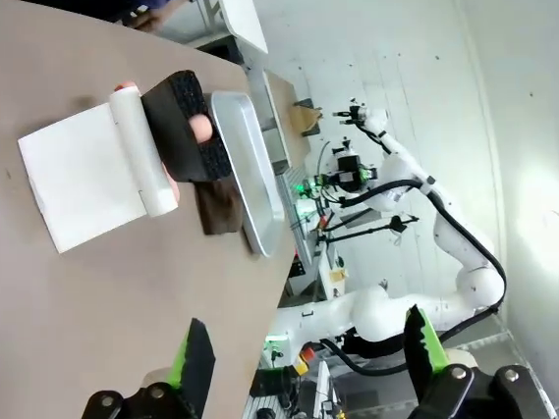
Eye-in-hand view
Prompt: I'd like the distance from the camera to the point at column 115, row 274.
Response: 32 centimetres

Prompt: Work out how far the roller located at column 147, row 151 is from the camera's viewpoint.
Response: 27 centimetres

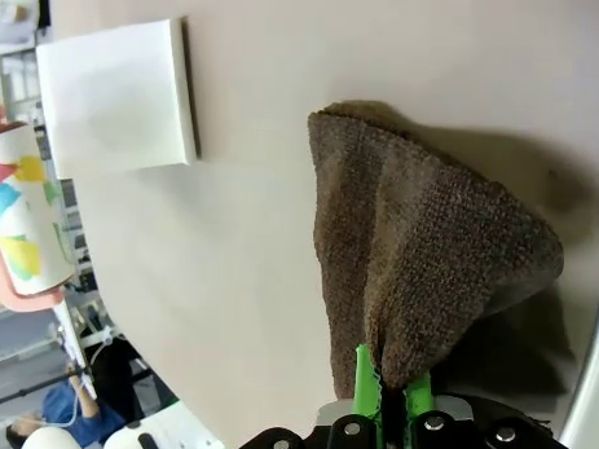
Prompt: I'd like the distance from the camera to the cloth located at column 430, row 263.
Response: 12 centimetres

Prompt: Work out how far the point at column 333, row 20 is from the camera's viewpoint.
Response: 20 centimetres

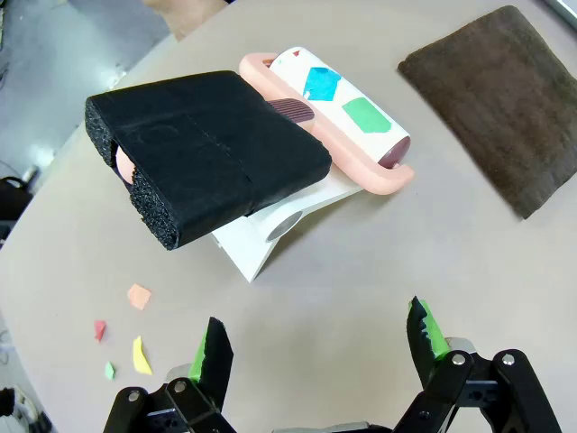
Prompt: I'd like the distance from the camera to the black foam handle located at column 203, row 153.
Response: 12 centimetres

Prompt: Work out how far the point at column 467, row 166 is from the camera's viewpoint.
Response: 23 centimetres

